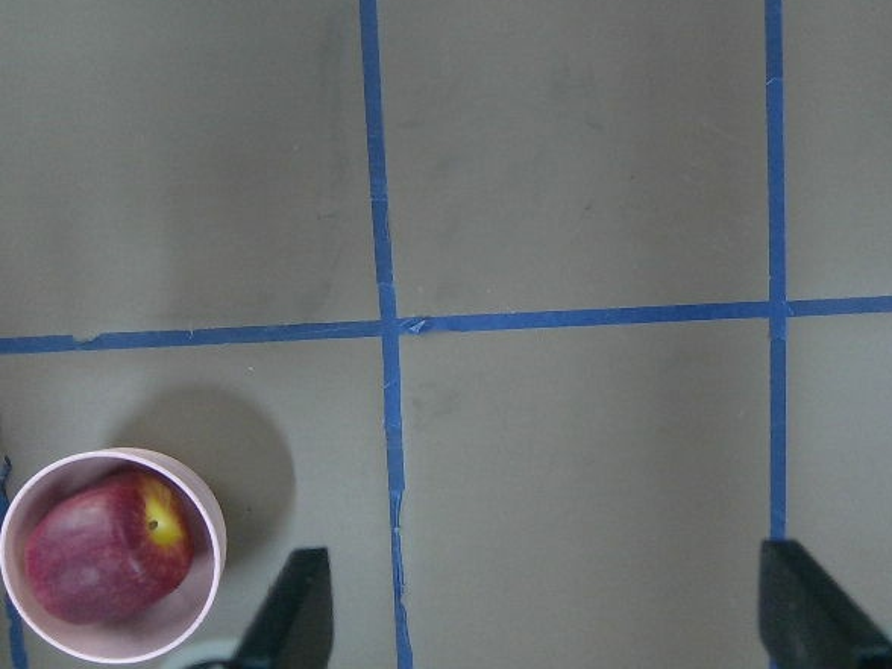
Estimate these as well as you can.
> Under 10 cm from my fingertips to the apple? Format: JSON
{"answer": false}
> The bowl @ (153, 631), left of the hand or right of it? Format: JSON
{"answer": "left"}
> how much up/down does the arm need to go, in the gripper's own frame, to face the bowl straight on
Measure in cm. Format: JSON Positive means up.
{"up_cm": -14.8}
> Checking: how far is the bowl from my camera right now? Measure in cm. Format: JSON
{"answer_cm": 39.3}
